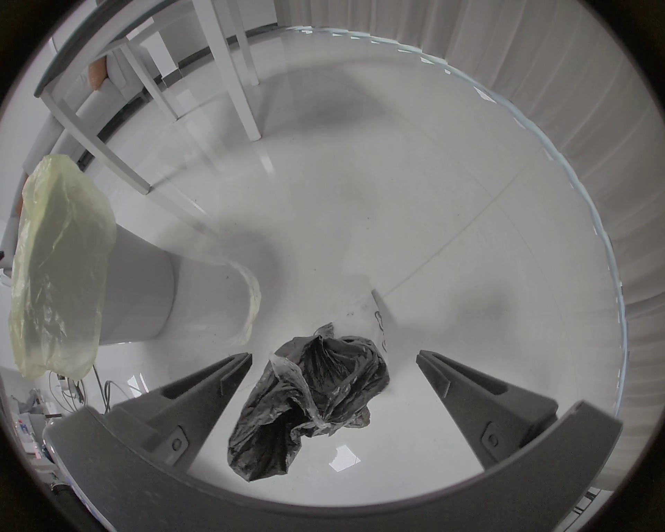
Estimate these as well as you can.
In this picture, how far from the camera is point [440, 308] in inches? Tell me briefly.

Around 9.0 inches.

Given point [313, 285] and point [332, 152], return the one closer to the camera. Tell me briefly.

That's point [313, 285].

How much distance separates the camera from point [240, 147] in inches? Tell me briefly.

Close to 12.8 inches.

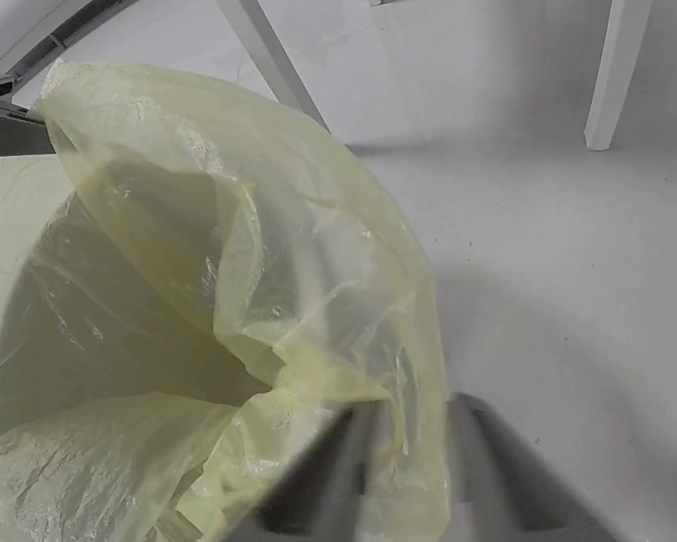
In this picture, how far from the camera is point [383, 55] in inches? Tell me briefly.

Around 19.6 inches.

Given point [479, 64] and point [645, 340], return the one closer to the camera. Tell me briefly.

That's point [645, 340].

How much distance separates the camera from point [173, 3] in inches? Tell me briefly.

Close to 39.8 inches.

